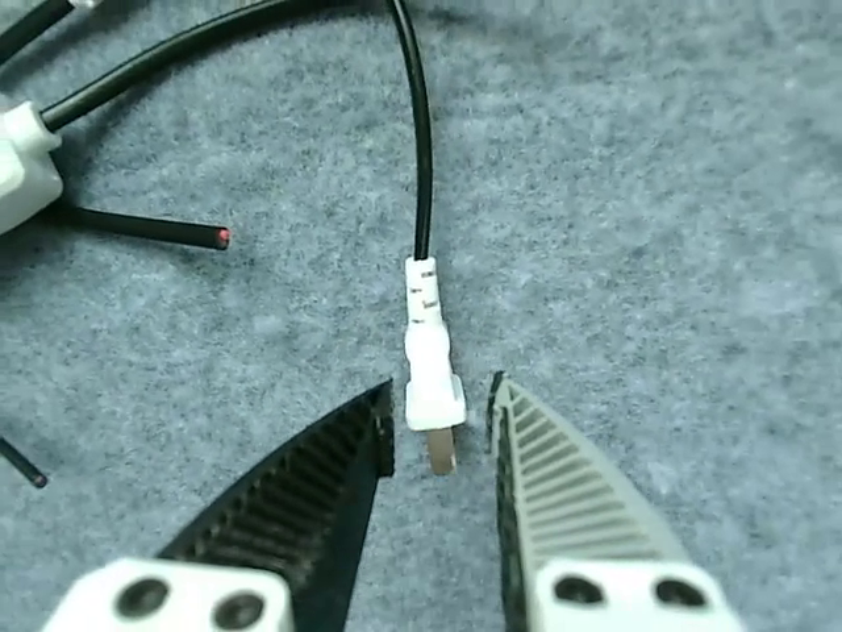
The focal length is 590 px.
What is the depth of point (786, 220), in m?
0.14
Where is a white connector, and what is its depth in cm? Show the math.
Position in the image: (20, 158)
Endpoints: (31, 102), (31, 216)
Size in the image = 216 - 102 = 114 px
Real size ≈ 2.8 cm
Depth = focal length · real size / size in the image = 590 · 2.8 / 114 = 14.5 cm
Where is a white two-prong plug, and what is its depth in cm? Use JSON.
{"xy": [433, 387], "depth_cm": 14.4}
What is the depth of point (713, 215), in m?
0.14
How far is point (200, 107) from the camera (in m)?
0.15
